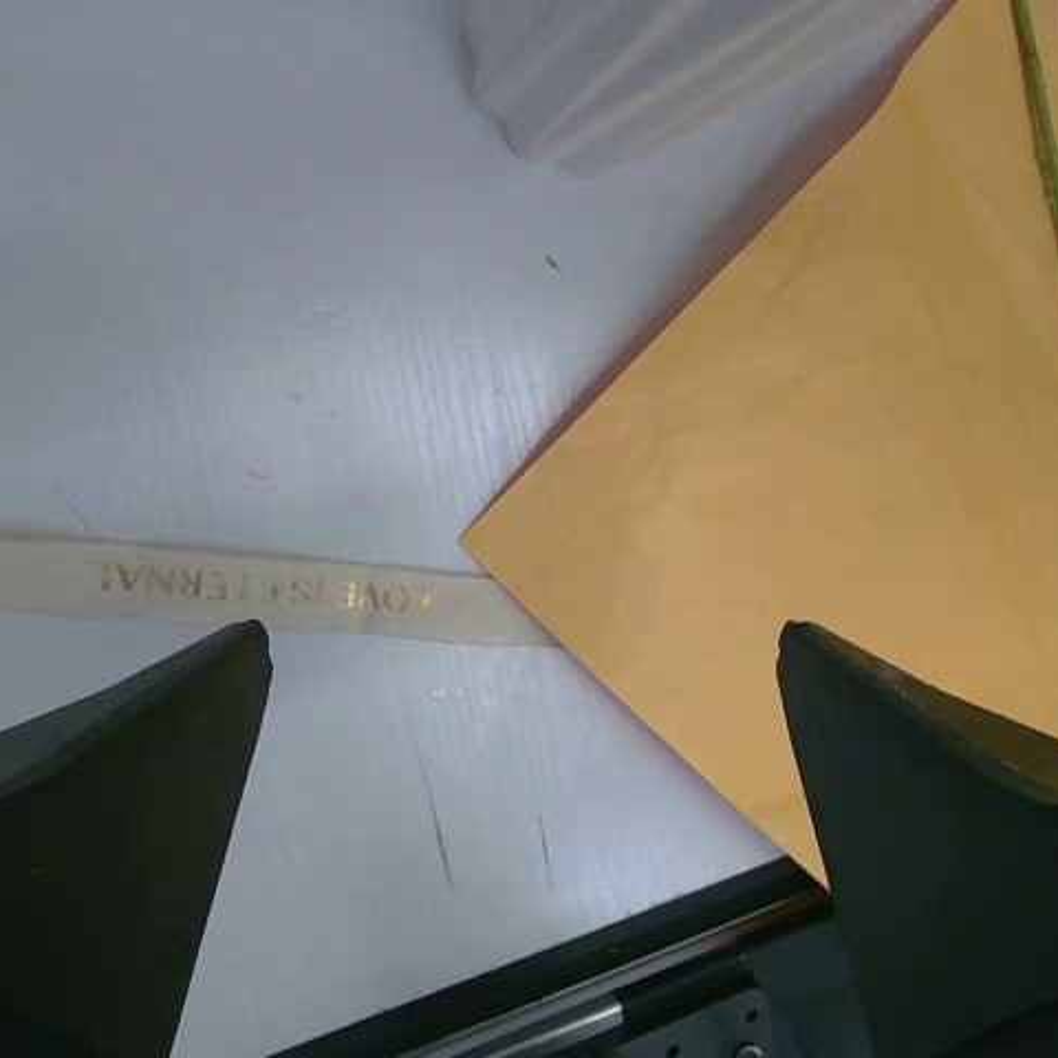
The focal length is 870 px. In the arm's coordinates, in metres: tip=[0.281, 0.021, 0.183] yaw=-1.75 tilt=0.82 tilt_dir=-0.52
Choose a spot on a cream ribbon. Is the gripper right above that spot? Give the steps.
Cream ribbon: at (71, 578)
Where the gripper would land: (370, 539)
Offset right in the picture ≈ -0.095 m
Offset up in the picture ≈ -0.008 m
Picture right, in the arm's axes = (cos(yaw), sin(yaw)) = (cos(-1.75), sin(-1.75)) = (-0.178, -0.984)
Picture up, in the arm's axes = (-sin(yaw), cos(yaw)) = (0.984, -0.178)
Move = offset right * picture right + offset up * picture up = -0.095 * (-0.178, -0.984) + (-0.008) * (0.984, -0.178) = (0.009, 0.095) m
Target = tip + move = (0.281, 0.021) + (0.009, 0.095) = (0.290, 0.116) m
Distance to move = sqrt(0.009^2 + 0.095^2) = 0.095 m
Lined up (within 0.02 m)? 0.095 >= 0.02, so no
